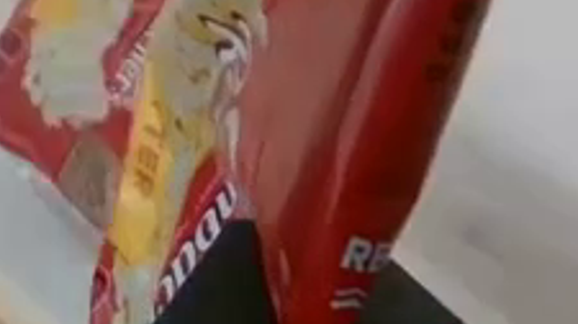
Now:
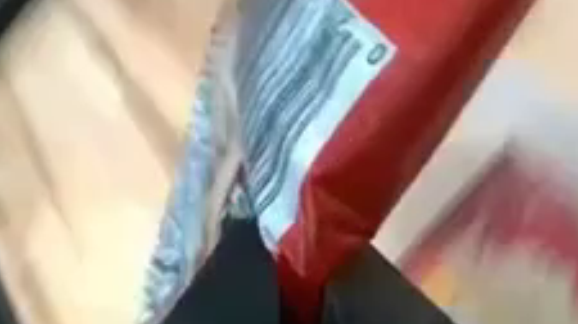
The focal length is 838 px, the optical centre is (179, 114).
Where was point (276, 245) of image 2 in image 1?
on the gripper
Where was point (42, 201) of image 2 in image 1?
out of view
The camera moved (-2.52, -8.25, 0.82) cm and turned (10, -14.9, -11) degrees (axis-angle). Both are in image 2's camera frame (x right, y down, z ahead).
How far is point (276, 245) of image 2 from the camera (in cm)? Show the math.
Match in image 1: it moves with the camera, so can't triangulate
Estimated depth ~ 9.6 cm
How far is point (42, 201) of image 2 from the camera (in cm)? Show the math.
Match in image 1: out of view, so can't triangulate
Estimated depth ~ 49.7 cm
